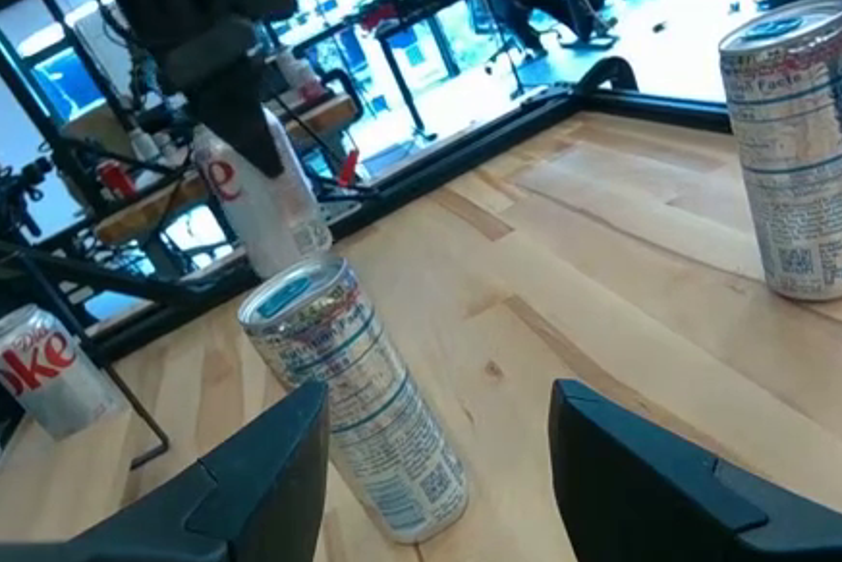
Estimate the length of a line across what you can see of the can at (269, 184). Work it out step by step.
Real size ≈ 6.4 cm
Endpoints: (223, 208), (302, 168)
Size in pixels = √((302 − 223)² + (208 − 168)²) = 89 px
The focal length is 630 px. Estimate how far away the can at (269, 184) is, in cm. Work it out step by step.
Distance = focal length × real size ÷ size in pixels = 630 × 6.4 ÷ 89 = 45.3 cm
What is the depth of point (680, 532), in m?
0.07
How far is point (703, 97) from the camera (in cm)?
57.5
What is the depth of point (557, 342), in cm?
38.7
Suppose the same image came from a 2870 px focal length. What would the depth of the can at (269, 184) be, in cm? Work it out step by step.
Distance = focal length × real size ÷ size in pixels = 2870 × 6.4 ÷ 89 = 206.4 cm
